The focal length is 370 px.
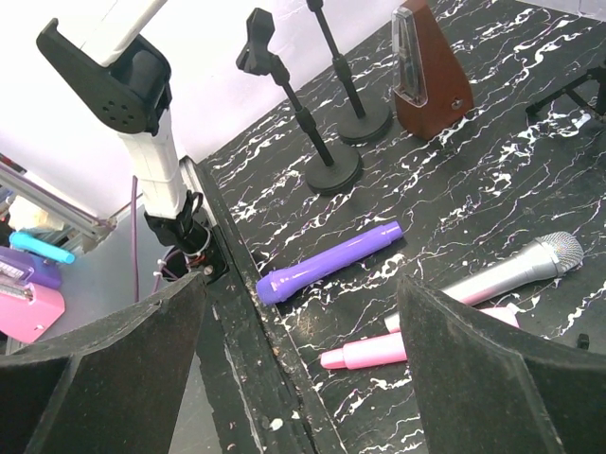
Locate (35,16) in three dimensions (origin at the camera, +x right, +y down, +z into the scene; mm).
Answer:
(-480, -384, 659)

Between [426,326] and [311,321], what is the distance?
442 millimetres

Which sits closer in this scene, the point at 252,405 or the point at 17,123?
the point at 252,405

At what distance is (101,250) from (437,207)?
77.8 centimetres

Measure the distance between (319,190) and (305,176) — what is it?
4.8 cm

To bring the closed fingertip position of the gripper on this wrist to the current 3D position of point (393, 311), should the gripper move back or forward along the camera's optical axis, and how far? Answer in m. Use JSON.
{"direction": "forward", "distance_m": 0.346}

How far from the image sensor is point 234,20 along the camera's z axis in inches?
30.94

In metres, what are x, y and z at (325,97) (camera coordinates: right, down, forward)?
(0.048, -0.295, 0.823)

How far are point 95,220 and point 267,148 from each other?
0.48 meters

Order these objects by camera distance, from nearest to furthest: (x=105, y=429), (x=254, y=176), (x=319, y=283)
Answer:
1. (x=105, y=429)
2. (x=319, y=283)
3. (x=254, y=176)

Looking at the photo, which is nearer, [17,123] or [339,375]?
[339,375]

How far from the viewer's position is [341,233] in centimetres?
60.3

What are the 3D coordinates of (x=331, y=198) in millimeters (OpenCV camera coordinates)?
(50, -57, 654)

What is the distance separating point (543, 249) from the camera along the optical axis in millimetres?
410

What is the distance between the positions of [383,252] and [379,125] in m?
0.26

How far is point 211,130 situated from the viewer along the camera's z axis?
36.36 inches

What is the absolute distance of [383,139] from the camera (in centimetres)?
67.5

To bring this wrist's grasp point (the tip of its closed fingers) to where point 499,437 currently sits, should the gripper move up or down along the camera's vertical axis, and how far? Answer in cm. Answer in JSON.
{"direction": "down", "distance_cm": 2.1}

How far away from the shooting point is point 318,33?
2.868ft

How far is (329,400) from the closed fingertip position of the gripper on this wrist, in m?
0.38

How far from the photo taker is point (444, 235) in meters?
0.52

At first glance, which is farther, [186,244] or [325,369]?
[186,244]

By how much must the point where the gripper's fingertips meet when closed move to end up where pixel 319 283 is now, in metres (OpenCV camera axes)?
(0.026, 0.061, 0.422)

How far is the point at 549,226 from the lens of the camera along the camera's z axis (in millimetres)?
466

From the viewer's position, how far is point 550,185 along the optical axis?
19.40 inches

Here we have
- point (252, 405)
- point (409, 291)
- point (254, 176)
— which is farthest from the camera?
point (254, 176)

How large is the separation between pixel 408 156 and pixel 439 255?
200mm
